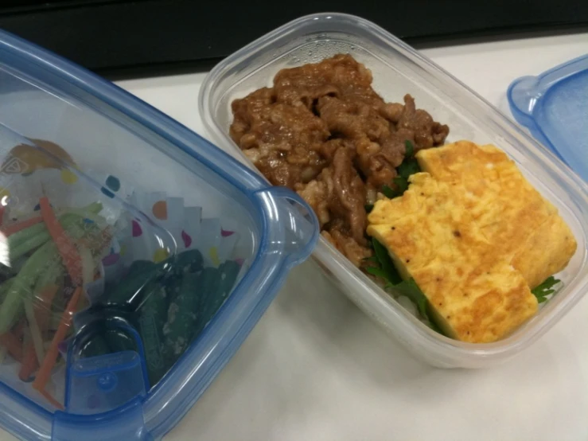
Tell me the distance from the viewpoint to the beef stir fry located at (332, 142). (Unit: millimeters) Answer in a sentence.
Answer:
From the viewpoint of this photo, the beef stir fry located at (332, 142) is 341 mm away.
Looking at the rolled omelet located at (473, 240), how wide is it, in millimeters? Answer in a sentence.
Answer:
The width across the rolled omelet located at (473, 240) works out to 81 mm.
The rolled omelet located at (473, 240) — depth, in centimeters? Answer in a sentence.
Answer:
In camera coordinates, the rolled omelet located at (473, 240) has a depth of 31.2 cm.
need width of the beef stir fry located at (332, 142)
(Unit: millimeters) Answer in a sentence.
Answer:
The span of the beef stir fry located at (332, 142) from edge to edge is 73 mm.
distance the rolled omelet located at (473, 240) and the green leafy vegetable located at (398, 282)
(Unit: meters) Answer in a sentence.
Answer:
The rolled omelet located at (473, 240) and the green leafy vegetable located at (398, 282) sit about 0.035 m from each other.
